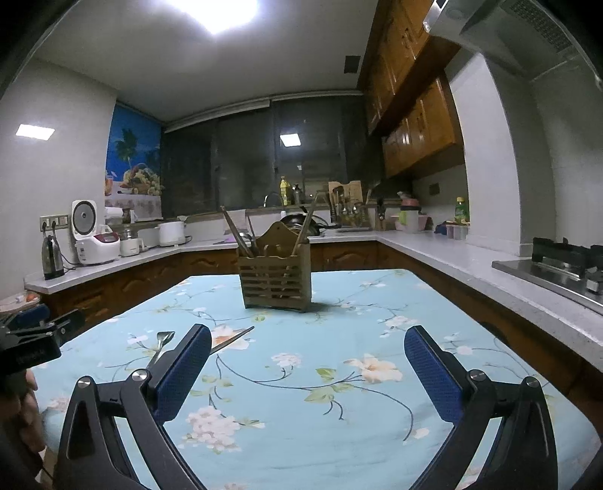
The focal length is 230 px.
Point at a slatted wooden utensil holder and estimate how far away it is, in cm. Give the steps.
Location: (277, 279)
Edge pixels: (274, 223), (274, 307)
Apparent span = 307 - 223 = 84 px
Actual span ≈ 17.8 cm
Depth = focal length * actual span / apparent span = 230 * 17.8 / 84 = 48.7 cm
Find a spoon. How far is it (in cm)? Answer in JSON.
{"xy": [164, 337], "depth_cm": 33.7}
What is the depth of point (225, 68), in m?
1.312
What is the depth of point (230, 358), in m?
0.290
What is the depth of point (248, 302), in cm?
47.6
